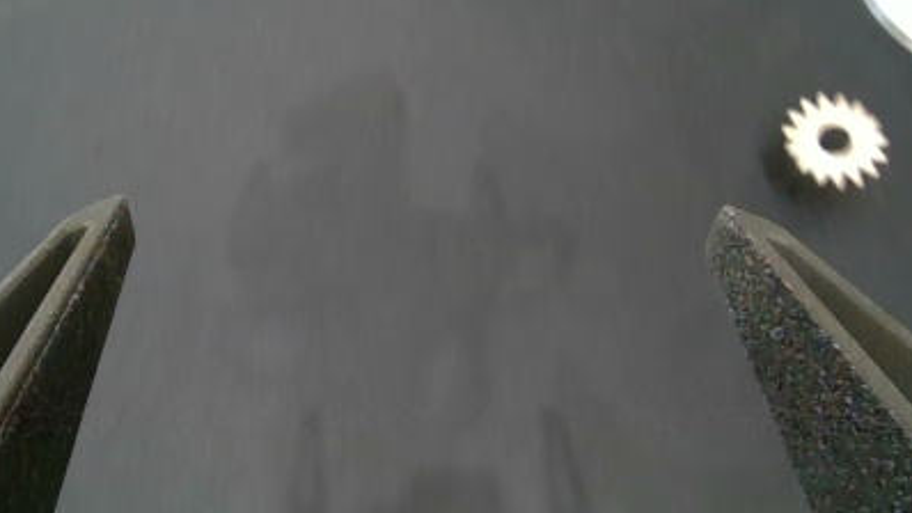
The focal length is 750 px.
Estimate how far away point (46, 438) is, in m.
0.089
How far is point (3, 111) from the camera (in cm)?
39.5
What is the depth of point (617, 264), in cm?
34.9
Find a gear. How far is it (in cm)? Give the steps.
Pixel: (835, 163)
Endpoints: (801, 109), (869, 177)
Span in pixels = √((869 - 801)² + (177 - 109)²) = 96 px
True span ≈ 4.1 cm
Depth = focal length · true span / span in pixels = 750 · 4.1 / 96 = 32.0 cm
